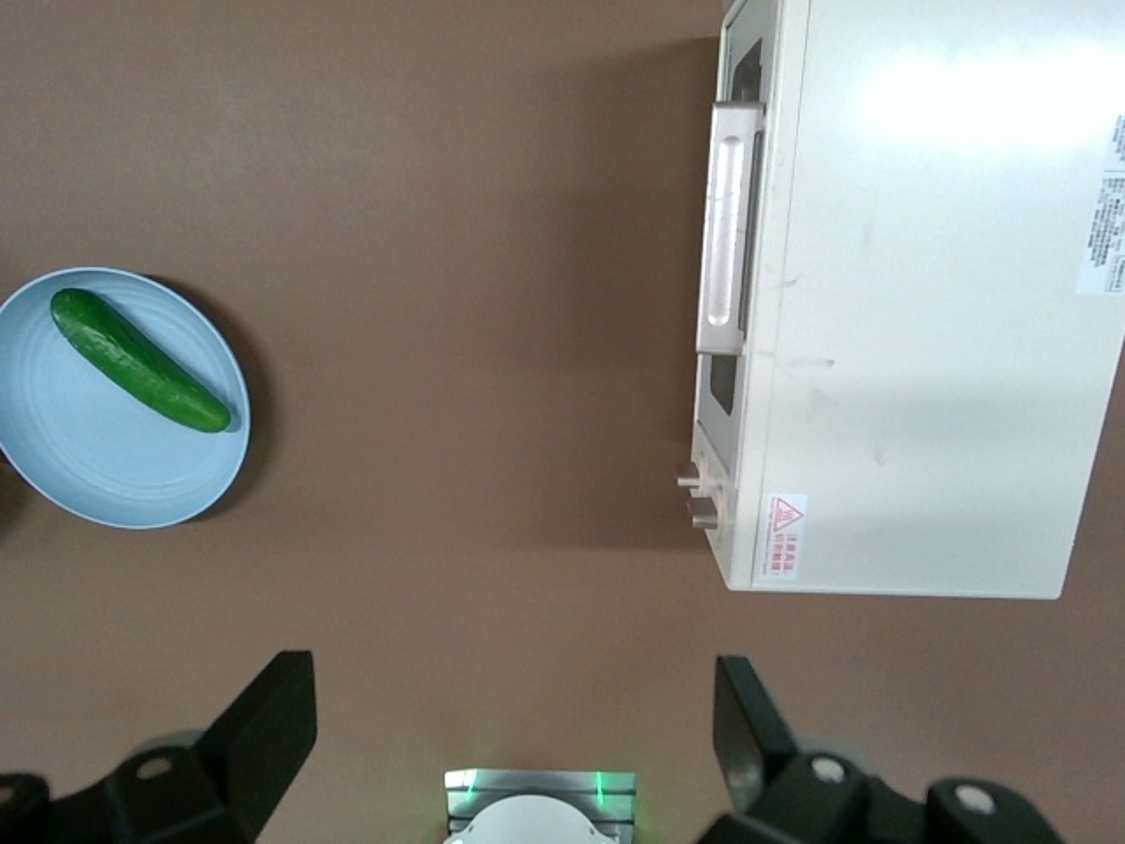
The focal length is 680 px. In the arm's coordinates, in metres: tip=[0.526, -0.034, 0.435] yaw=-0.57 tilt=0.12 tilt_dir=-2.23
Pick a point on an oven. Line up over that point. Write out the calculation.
Oven: at (923, 298)
Going straight down, the gripper lands at: (566, 358)
Offset right in the picture ≈ 0.197 m
Offset up in the picture ≈ 0.062 m
Picture right, in the arm's axes = (cos(yaw), sin(yaw)) = (cos(-0.57), sin(-0.57)) = (0.842, -0.540)
Picture up, in the arm's axes = (-sin(yaw), cos(yaw)) = (0.540, 0.842)
Move = offset right · picture right + offset up · picture up = 0.197 · (0.842, -0.540) + 0.062 · (0.540, 0.842) = (0.199, -0.054) m
New position = tip + move = (0.526, -0.034) + (0.199, -0.054) = (0.725, -0.088) m
Distance to move = √(0.199² + (-0.054)²) = 0.206 m
Lined up to begin with (within 0.02 m)? 0.206 ≥ 0.02, so no
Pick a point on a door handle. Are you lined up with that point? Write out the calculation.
Door handle: at (721, 229)
Going straight down, the gripper lands at: (566, 358)
Offset right in the picture ≈ 0.091 m
Offset up in the picture ≈ 0.100 m
Picture right, in the arm's axes = (cos(yaw), sin(yaw)) = (cos(-0.57), sin(-0.57)) = (0.842, -0.540)
Picture up, in the arm's axes = (-sin(yaw), cos(yaw)) = (0.540, 0.842)
Move = offset right · picture right + offset up · picture up = 0.091 · (0.842, -0.540) + 0.100 · (0.540, 0.842) = (0.131, 0.035) m
New position = tip + move = (0.526, -0.034) + (0.131, 0.035) = (0.657, 0.001) m
Distance to move = √(0.131² + 0.035²) = 0.136 m
Lined up (within 0.02 m)? 0.136 ≥ 0.02, so no
